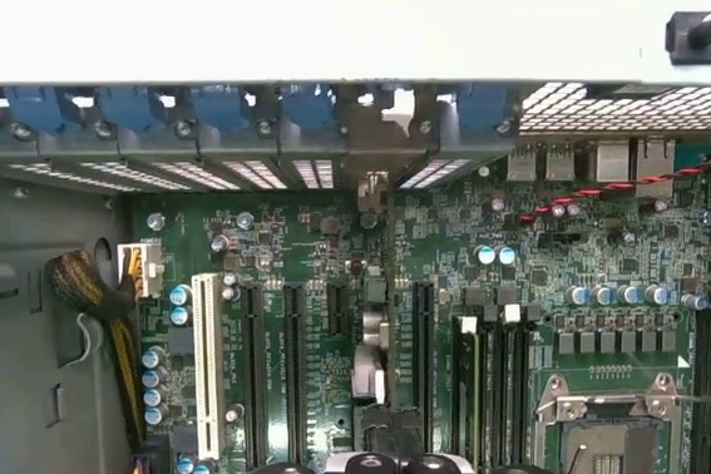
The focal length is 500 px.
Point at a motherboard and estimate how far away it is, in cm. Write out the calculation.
Position in the image: (521, 334)
Opposite edges: (142, 328), (696, 341)
Apparent size = sqrt((696 - 142)^2 + (341 - 328)^2) = 554 px
True size: about 27.4 cm
Depth = focal length * true size / apparent size = 500 * 27.4 / 554 = 24.7 cm
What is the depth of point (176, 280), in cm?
23.3
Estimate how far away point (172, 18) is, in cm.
8.2
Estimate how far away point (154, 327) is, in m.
0.234
